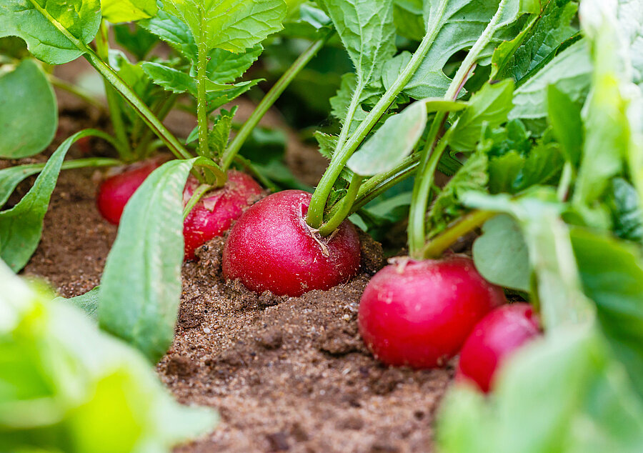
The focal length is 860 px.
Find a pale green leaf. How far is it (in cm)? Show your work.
Pixel: (147, 264)
Opposite edges: (134, 346), (166, 163)
Apparent span = √((166 - 134)² + (346 - 163)²) = 186 px
Physical span ≈ 3.7 cm
Depth = focal length × physical span / apparent span = 860 × 3.7 / 186 = 17.1 cm
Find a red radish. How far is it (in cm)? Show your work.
Pixel: (424, 310)
Opposite edges: (362, 336), (492, 284)
Apparent span = √((492 - 362)² + (336 - 284)²) = 140 px
Physical span ≈ 2.9 cm
Depth = focal length × physical span / apparent span = 860 × 2.9 / 140 = 17.8 cm
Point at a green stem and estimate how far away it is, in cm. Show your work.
Pixel: (271, 101)
Opposite edges: (221, 165), (329, 31)
Apparent span = √((329 - 221)² + (165 - 31)²) = 172 px
Physical span ≈ 4.9 cm
Depth = focal length × physical span / apparent span = 860 × 4.9 / 172 = 24.5 cm
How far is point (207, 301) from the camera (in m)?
0.215
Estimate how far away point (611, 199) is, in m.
0.166
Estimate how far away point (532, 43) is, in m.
0.215
